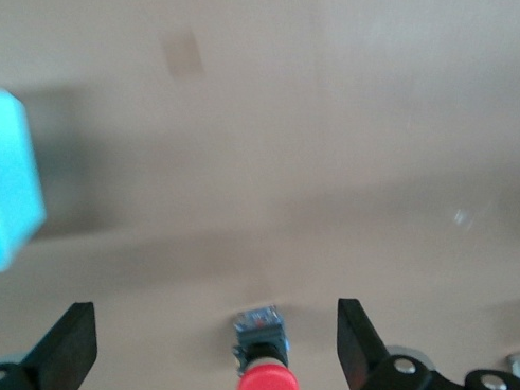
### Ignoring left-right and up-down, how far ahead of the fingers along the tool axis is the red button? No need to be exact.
3 inches more.

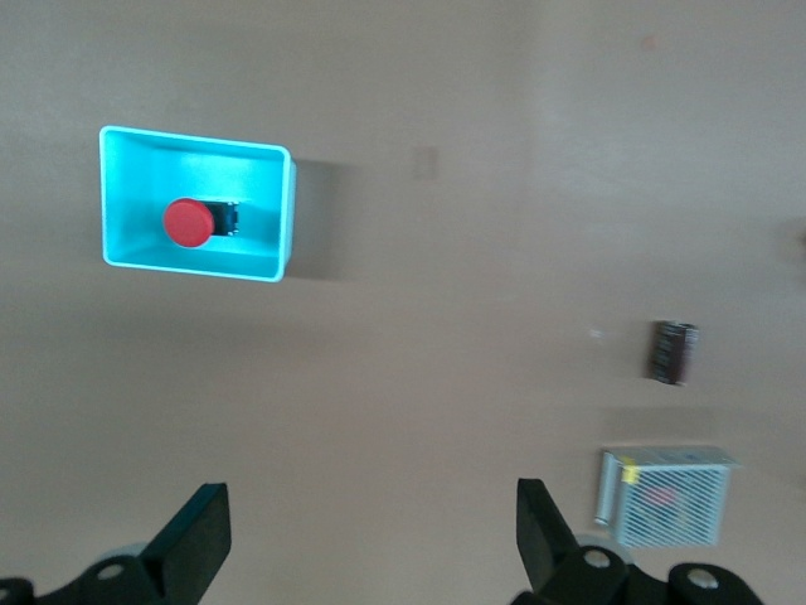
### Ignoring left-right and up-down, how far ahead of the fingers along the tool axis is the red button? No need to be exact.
9 inches more.

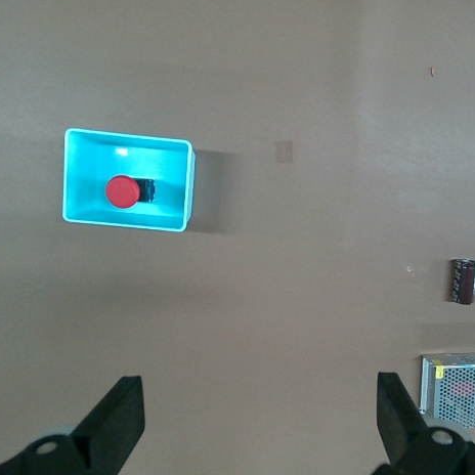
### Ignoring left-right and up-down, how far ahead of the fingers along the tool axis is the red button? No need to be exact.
12 inches more.

